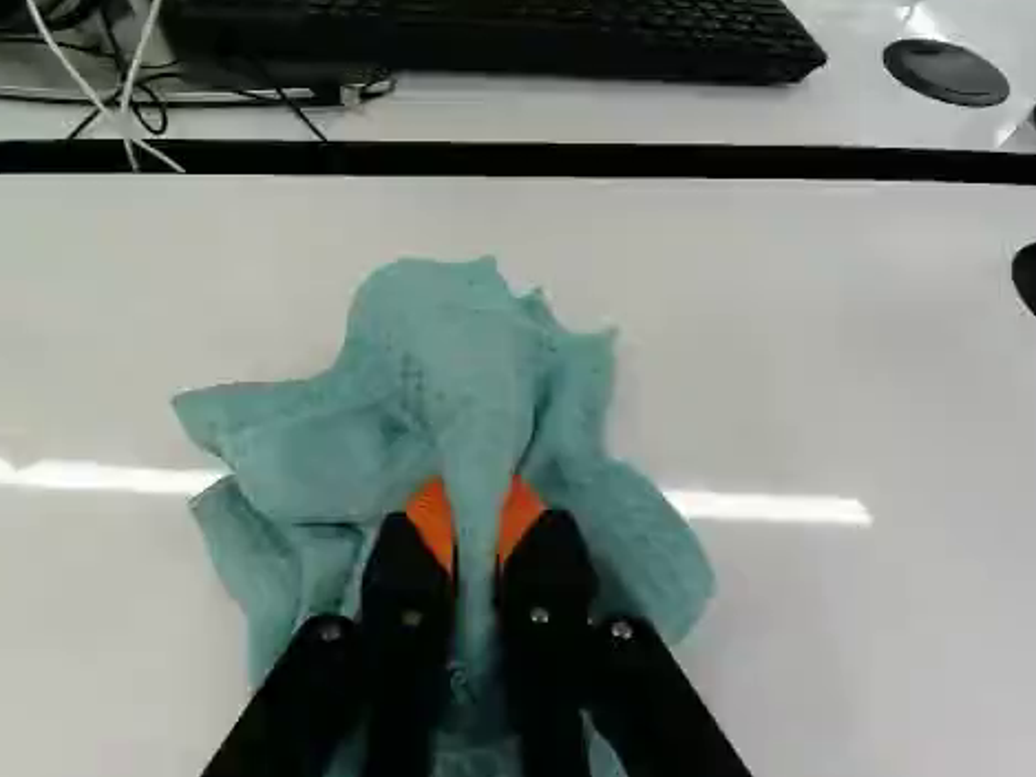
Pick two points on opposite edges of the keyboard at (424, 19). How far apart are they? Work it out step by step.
Physical size ≈ 43.3 cm
Edge pixels: (173, 8), (809, 36)
Size in pixels = √((809 - 173)² + (36 - 8)²) = 637 px
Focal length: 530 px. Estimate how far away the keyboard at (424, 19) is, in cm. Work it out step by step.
Depth = focal length × physical size / size in pixels = 530 × 43.3 / 637 = 36.0 cm
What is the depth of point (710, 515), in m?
0.218
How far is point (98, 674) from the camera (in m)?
0.187
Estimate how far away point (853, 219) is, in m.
0.309
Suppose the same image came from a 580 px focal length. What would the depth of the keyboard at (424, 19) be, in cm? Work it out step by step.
Depth = focal length × physical size / size in pixels = 580 × 43.3 / 637 = 39.4 cm
